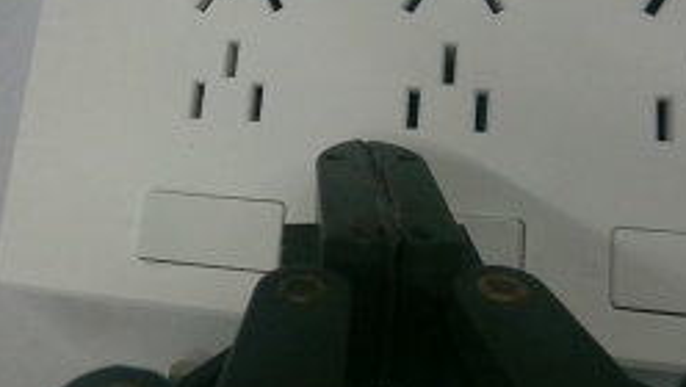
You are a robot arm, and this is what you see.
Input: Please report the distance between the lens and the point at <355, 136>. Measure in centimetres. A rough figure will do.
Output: Looks like 12 cm.
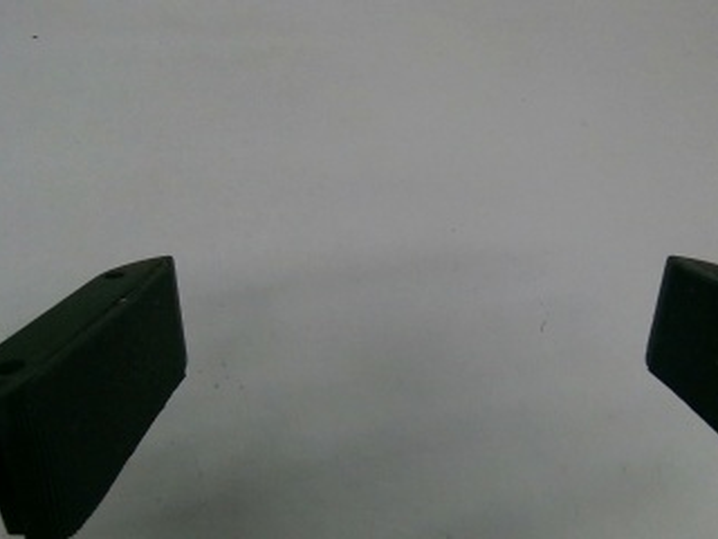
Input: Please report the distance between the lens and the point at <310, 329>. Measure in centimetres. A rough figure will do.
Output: Looks like 14 cm.
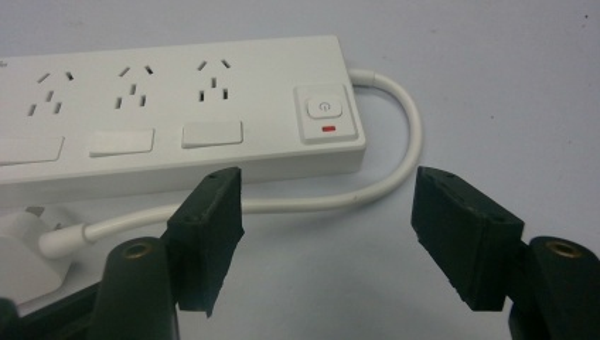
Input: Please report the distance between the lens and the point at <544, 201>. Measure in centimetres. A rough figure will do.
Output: Looks like 17 cm.
